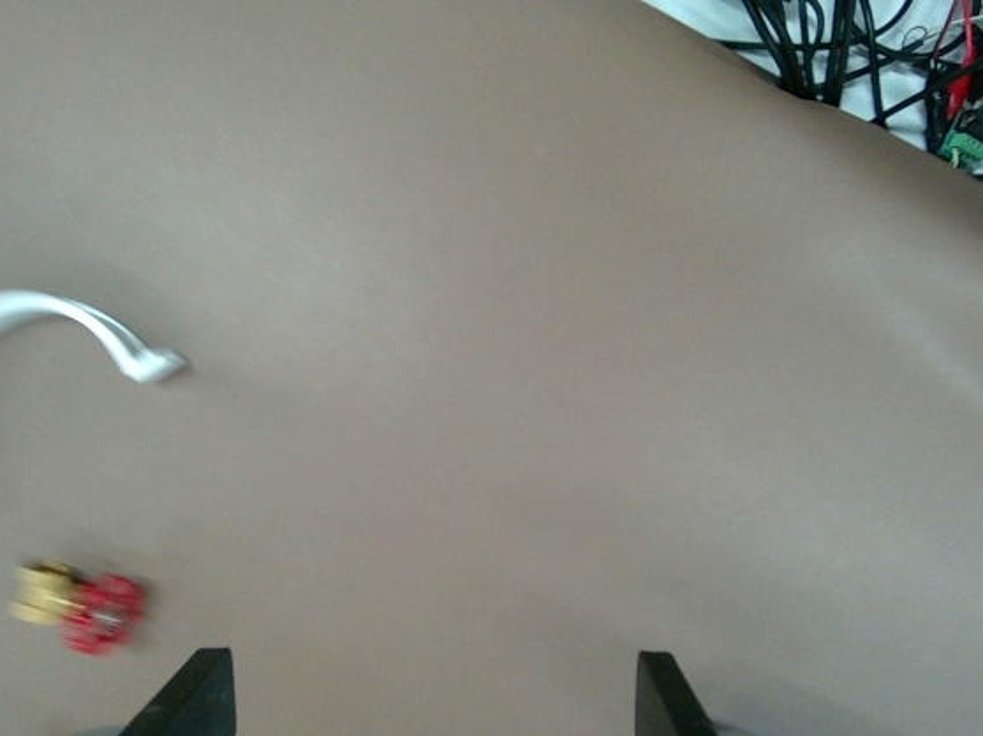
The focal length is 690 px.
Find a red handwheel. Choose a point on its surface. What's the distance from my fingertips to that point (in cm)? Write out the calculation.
Where the fingertips would meet: at (434, 688), depth ≈ 16.4 cm
Red handwheel: at (110, 606), depth ≈ 42.8 cm
Forward = object depth − fingertip depth = 42.8 − 16.4 = 26.4 cm
Right of the fingertips ≈ -22.2 cm
Down from the fingertips ≈ 4.9 cm
Total distance = √(forward² + right² + down²) = √(26.4² + (-22.2)² + 4.9²) = 34.8 cm
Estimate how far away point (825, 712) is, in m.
0.454
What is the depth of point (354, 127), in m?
0.444
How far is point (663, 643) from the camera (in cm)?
45.4
